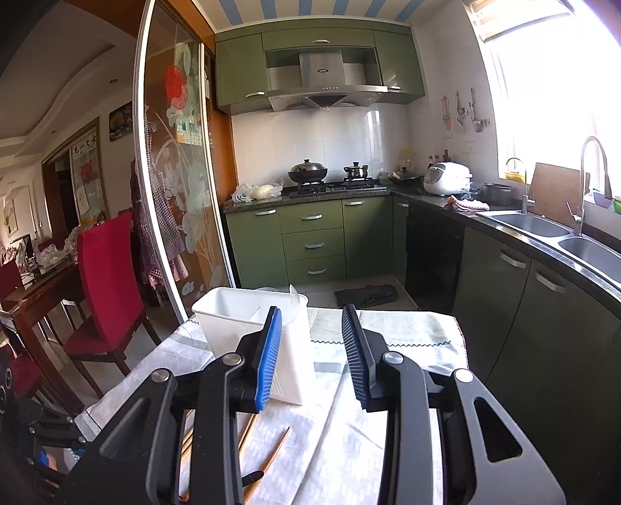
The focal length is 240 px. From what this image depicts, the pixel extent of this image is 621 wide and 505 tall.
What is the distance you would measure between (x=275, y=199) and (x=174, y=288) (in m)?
1.028

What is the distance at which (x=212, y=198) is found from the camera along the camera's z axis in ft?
5.047

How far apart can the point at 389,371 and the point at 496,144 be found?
66.21 inches

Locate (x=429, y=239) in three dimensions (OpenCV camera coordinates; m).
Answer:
(0.674, -0.093, 1.221)

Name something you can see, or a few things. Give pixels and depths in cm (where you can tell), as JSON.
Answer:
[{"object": "sliding glass door", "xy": [182, 186]}, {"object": "lidded wok", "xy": [307, 171], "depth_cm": 176.3}, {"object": "double sink", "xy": [544, 228]}, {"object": "white rice cooker", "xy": [446, 178], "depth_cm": 122.7}, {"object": "steel range hood", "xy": [325, 86], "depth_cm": 147.1}, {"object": "bright window", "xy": [550, 88]}]

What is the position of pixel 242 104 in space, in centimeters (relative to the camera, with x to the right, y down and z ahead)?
(-54.4, -124.4, 162.4)

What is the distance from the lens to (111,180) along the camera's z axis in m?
2.011

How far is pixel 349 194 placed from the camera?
167.7 centimetres

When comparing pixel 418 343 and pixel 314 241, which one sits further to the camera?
pixel 314 241

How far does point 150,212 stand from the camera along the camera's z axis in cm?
78.8

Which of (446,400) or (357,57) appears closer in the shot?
(446,400)

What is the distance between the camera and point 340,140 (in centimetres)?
203.5

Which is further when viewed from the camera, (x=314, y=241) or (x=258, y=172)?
(x=258, y=172)

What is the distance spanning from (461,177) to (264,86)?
156.6 centimetres

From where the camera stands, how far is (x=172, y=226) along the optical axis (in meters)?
0.998

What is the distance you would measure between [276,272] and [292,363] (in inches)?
65.82

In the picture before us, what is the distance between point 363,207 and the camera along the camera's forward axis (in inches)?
67.78

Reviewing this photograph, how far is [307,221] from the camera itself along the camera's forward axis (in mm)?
1751
